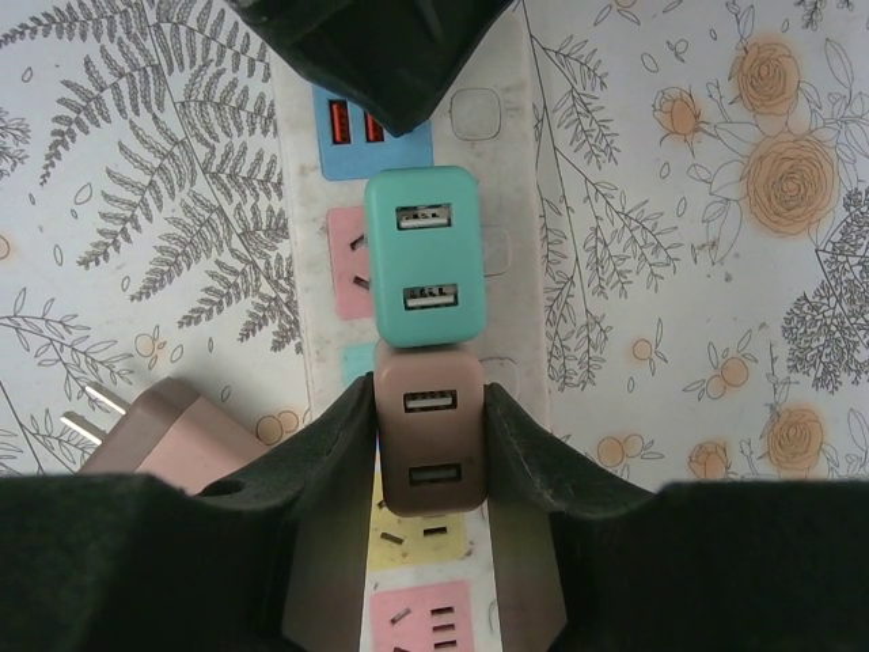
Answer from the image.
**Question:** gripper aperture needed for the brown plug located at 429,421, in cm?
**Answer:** 2.4 cm

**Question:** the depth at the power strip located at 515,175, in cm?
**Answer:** 16.6 cm

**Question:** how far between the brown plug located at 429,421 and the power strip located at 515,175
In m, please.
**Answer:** 0.085 m

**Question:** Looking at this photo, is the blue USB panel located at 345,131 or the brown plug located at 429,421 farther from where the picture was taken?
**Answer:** the blue USB panel

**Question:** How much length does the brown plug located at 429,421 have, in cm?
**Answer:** 4.0 cm

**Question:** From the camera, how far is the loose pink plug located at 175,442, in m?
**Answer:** 0.166 m

